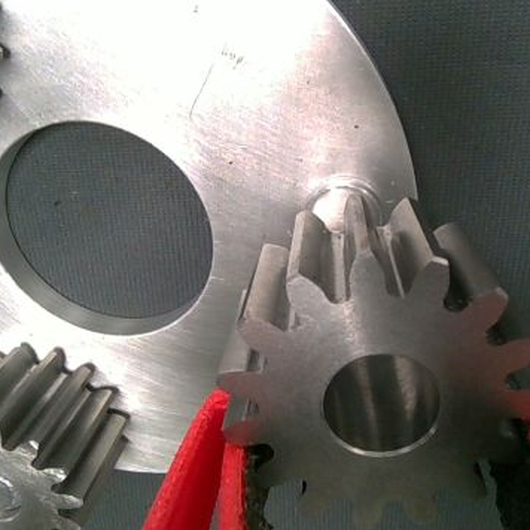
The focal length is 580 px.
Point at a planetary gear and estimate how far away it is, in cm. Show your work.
Location: (432, 396)
Edge pixels: (252, 278), (503, 457)
Apparent size = sqrt((503 - 252)^2 + (457 - 278)^2) = 308 px
Physical size ≈ 4.1 cm
Depth = focal length * physical size / apparent size = 580 * 4.1 / 308 = 7.7 cm
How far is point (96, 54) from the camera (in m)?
0.103
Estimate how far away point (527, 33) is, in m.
0.105
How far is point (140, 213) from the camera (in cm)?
12.4
